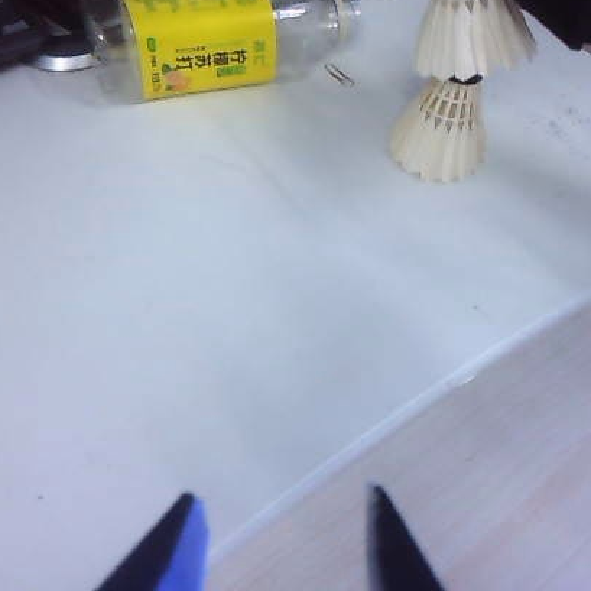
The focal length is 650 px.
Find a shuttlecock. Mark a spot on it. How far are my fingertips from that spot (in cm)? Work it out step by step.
Where the fingertips would meet: pixel (286, 509), depth: about 9.5 cm
Shuttlecock: pixel (439, 135), depth: about 38.1 cm
Forward = object depth - fingertip depth = 38.1 - 9.5 = 28.6 cm
Right of the fingertips: about 6.1 cm
Down from the fingertips: about -10.3 cm
Straight-line distance = sqrt(forward^2 + right^2 + down^2) = sqrt(28.6^2 + 6.1^2 + (-10.3)^2) = 31.0 cm
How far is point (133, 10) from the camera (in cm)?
37.0
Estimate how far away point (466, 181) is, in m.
0.405
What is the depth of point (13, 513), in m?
0.249
